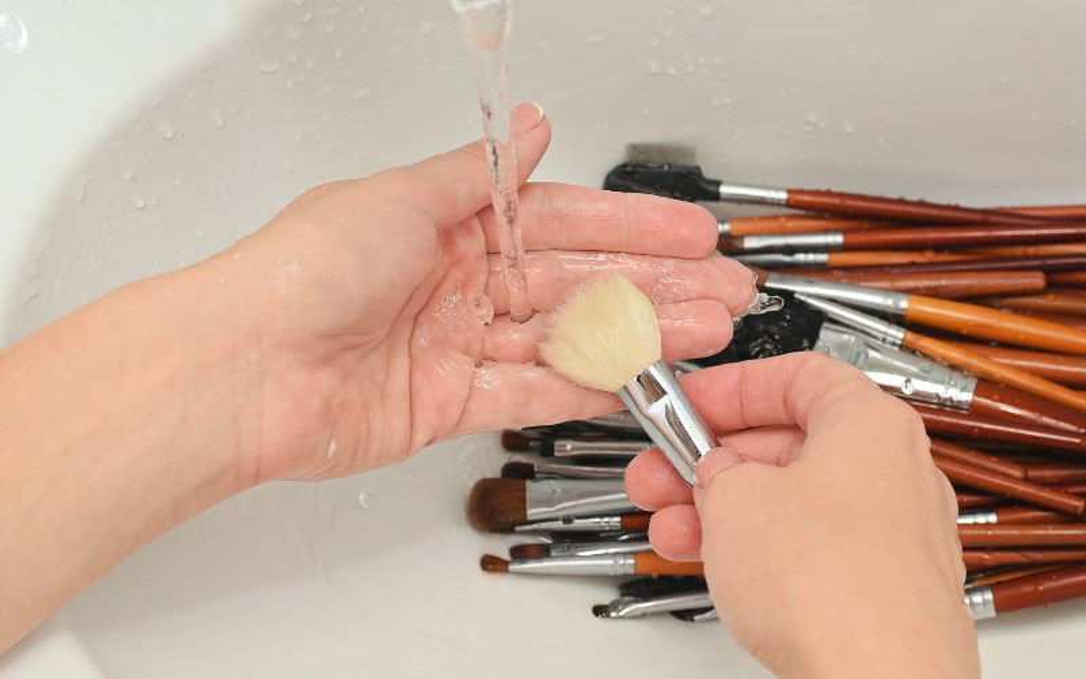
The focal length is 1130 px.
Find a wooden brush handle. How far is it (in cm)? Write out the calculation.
Pixel: (902, 208)
Endpoints: (788, 197), (1051, 222)
Size in the image = √((1051 − 788)² + (222 − 197)²) = 264 px
True size ≈ 10.9 cm
Depth = focal length × true size ÷ size in the image = 1130 × 10.9 ÷ 264 = 46.7 cm
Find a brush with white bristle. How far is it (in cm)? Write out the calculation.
Pixel: (626, 364)
Endpoints: (572, 291), (697, 462)
Size in the image = √((697 − 572)² + (462 − 291)²) = 212 px
True size ≈ 6.2 cm
Depth = focal length × true size ÷ size in the image = 1130 × 6.2 ÷ 212 = 33.0 cm
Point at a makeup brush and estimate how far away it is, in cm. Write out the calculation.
Pixel: (697, 185)
Endpoints: (615, 169), (1051, 222)
Size in the image = √((1051 − 615)² + (222 − 169)²) = 439 px
True size ≈ 18.6 cm
Depth = focal length × true size ÷ size in the image = 1130 × 18.6 ÷ 439 = 47.9 cm
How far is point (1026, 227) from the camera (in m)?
0.456
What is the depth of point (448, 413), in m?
0.362
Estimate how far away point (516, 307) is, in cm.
36.9
